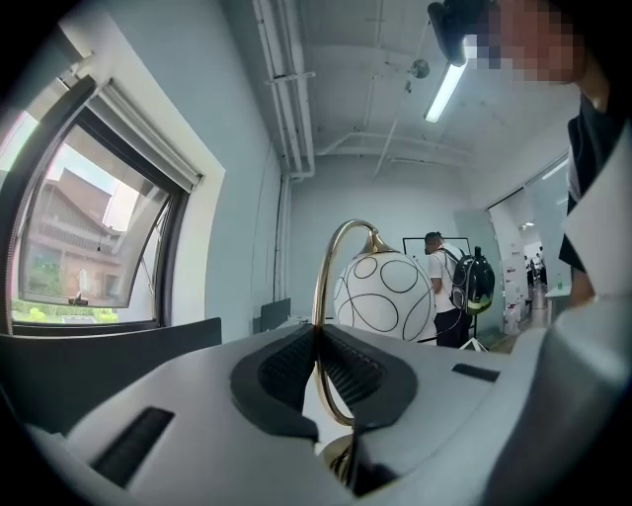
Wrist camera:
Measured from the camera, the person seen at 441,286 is 3.3 ft away.
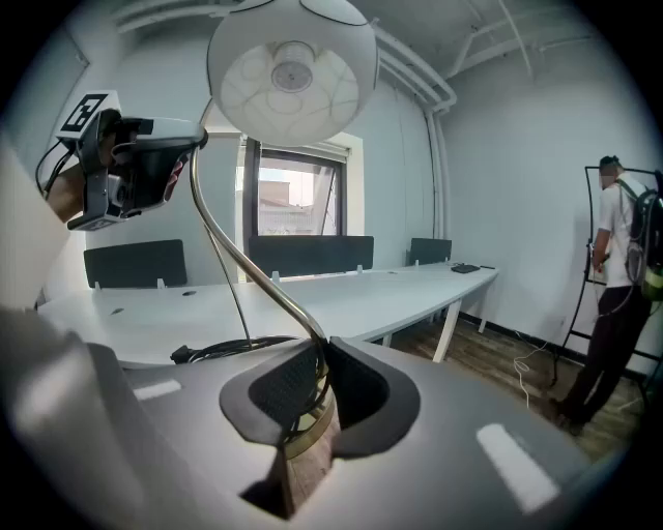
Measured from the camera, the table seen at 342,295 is 2.2 ft away.
